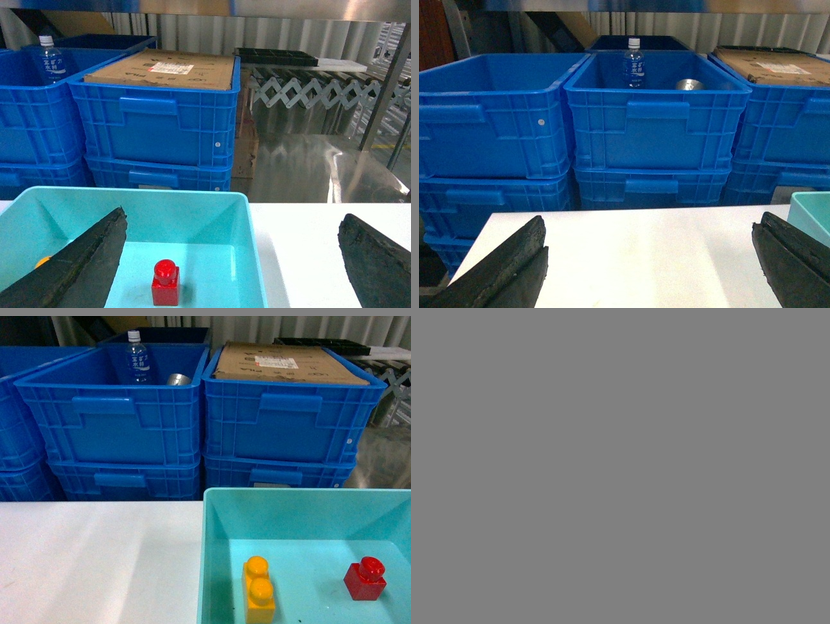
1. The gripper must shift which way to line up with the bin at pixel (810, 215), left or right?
Right
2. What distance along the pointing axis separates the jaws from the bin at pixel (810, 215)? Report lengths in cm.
16.6 centimetres
